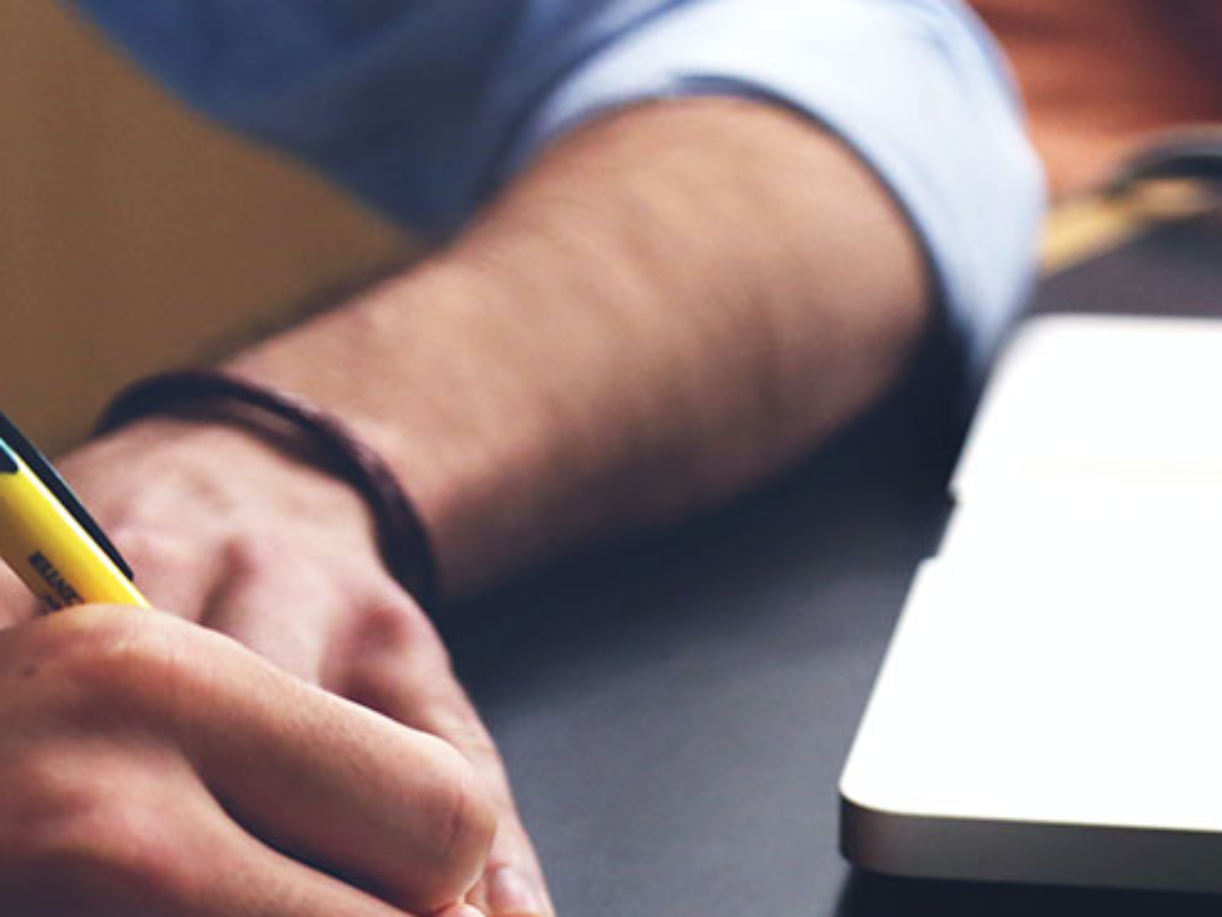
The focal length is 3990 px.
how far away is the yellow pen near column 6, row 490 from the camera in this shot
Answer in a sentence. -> Seen from the camera, the yellow pen near column 6, row 490 lies at a depth of 58.2 cm.
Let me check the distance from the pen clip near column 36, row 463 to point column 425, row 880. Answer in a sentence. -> The actual distance between the pen clip near column 36, row 463 and point column 425, row 880 is close to 8.6 cm.
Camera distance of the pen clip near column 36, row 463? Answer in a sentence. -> Measured from the camera, the pen clip near column 36, row 463 is 58.5 cm away.
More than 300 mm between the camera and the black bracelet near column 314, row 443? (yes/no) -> yes
